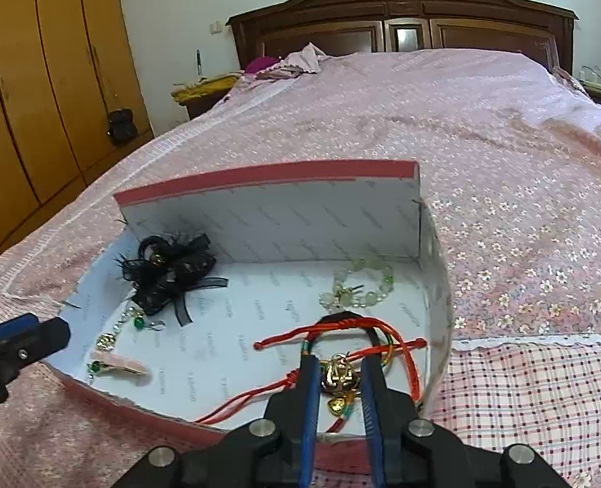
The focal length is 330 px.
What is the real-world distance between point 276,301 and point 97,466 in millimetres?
178

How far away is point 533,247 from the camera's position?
224mm

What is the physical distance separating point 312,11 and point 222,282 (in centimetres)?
192.9

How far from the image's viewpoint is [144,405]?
18.4cm

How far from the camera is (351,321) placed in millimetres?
195

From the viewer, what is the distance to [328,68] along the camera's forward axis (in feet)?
4.440

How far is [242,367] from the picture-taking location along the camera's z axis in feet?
0.641

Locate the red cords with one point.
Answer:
[344, 323]

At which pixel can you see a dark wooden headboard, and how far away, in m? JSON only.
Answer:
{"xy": [402, 20], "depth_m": 1.472}

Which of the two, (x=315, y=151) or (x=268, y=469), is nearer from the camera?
(x=268, y=469)

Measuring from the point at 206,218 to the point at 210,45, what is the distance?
7.071ft

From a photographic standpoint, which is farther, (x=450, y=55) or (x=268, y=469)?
(x=450, y=55)

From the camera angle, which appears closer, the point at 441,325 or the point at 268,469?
the point at 268,469

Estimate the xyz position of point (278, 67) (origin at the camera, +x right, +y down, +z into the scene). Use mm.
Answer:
(-118, -806, 1360)

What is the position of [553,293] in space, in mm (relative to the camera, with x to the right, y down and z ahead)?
(174, 30, 179)

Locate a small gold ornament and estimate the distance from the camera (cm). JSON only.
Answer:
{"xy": [340, 374], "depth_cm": 16.8}

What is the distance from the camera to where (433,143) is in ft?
1.487

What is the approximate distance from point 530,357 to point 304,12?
2.053 m

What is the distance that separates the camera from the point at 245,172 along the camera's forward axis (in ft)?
0.774

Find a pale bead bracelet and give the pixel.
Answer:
(361, 285)

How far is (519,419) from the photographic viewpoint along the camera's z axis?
12.3 centimetres
